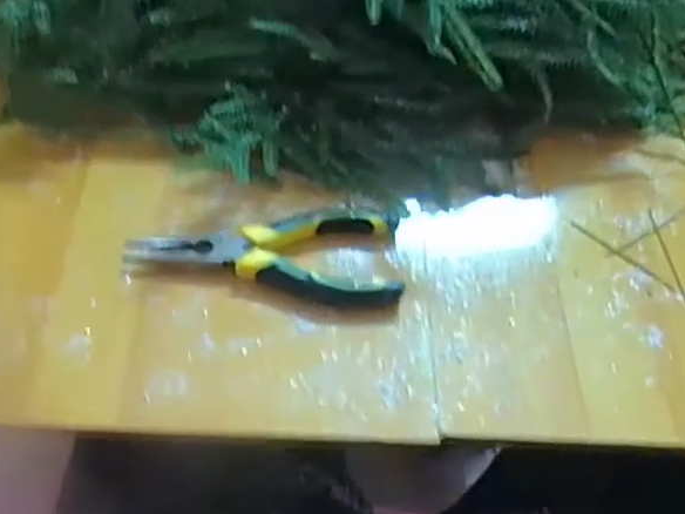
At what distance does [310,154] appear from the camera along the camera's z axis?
46.5cm

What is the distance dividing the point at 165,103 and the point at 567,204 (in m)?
0.266

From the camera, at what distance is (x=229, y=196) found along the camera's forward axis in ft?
1.477

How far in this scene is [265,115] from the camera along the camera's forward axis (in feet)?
1.497

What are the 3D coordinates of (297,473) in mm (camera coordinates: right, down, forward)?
(-28, 133, 448)

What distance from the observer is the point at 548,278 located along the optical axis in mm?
445

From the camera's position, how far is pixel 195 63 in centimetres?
45.5

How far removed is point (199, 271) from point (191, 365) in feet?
0.188

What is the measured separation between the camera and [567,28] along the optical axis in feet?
1.479

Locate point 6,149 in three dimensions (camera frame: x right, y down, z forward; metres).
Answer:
(-0.214, -0.068, 0.459)

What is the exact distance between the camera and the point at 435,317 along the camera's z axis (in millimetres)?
421

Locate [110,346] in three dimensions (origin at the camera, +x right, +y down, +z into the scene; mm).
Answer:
(-126, 49, 393)

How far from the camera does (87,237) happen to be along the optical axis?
1.424 ft

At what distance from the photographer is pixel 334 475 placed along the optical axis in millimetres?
464

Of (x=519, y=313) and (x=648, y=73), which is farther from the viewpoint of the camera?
(x=648, y=73)

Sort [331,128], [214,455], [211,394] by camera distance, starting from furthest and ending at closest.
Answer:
[331,128] → [214,455] → [211,394]

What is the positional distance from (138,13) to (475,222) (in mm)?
245

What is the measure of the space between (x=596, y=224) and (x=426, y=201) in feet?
0.361

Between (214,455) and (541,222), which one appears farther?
(541,222)

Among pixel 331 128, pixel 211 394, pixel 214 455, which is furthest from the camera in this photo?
pixel 331 128

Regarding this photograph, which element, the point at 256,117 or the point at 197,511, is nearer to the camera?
the point at 197,511

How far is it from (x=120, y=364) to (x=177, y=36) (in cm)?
20.3

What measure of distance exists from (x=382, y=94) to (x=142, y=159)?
0.525 feet
